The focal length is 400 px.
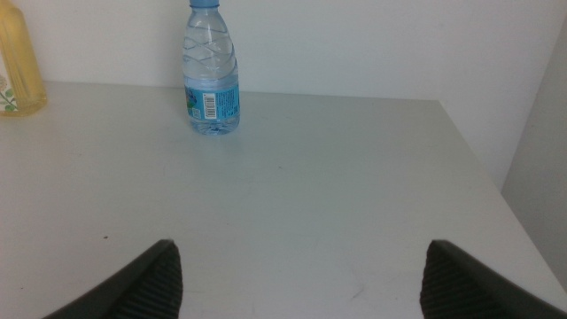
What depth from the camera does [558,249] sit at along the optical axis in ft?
1.84

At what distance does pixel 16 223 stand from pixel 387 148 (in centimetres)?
40.7

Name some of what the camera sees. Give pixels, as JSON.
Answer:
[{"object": "clear bottle", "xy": [211, 74]}]

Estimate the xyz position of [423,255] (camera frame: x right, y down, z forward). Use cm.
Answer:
(12.4, 8.0, 34.0)

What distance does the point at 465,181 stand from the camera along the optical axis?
445mm

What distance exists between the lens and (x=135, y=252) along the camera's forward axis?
0.33 metres

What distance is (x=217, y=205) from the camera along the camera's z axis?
393 mm

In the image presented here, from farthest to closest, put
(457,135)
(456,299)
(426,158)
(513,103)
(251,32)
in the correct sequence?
(513,103) > (251,32) > (457,135) > (426,158) > (456,299)

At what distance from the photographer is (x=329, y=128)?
1.806 ft

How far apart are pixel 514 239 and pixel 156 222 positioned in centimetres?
32.4

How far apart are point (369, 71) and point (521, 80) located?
0.23m

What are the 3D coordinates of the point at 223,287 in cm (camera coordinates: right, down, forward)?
(-4.1, 9.5, 30.3)

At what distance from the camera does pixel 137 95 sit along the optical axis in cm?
63.1

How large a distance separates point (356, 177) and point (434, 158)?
11.5cm

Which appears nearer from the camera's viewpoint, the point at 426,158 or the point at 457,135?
the point at 426,158

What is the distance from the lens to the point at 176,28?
0.59 m

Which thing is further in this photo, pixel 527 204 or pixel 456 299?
pixel 527 204

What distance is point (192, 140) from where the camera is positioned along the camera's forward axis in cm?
50.9
